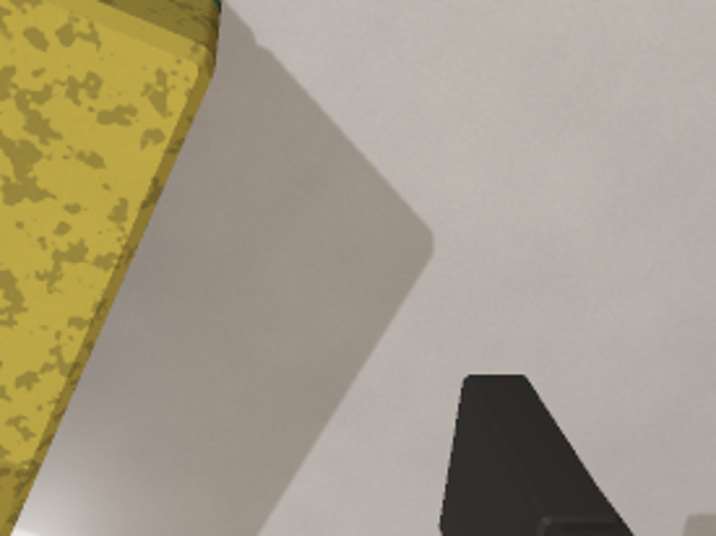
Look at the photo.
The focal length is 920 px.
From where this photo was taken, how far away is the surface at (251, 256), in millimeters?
165 mm
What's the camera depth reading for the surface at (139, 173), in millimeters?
118 mm
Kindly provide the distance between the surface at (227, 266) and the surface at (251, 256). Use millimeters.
5 mm
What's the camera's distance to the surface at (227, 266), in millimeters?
165 mm
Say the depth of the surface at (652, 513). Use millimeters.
204 mm
